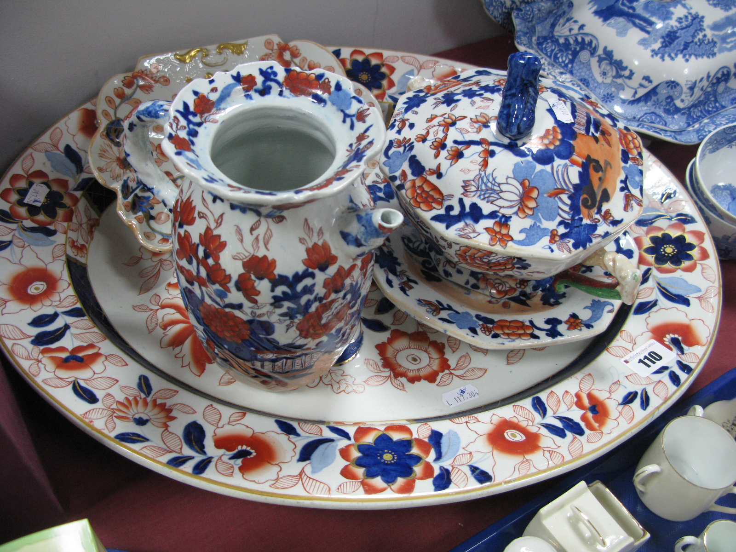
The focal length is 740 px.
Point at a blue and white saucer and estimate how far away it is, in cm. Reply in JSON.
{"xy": [486, 312], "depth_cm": 58.7}
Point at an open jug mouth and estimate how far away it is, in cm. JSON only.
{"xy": [272, 134], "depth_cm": 47.1}
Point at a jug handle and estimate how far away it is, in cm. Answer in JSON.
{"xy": [145, 151], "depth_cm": 50.8}
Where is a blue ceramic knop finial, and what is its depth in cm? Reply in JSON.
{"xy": [520, 95], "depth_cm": 50.4}
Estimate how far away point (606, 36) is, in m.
0.79
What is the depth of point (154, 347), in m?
0.58
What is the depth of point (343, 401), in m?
0.56
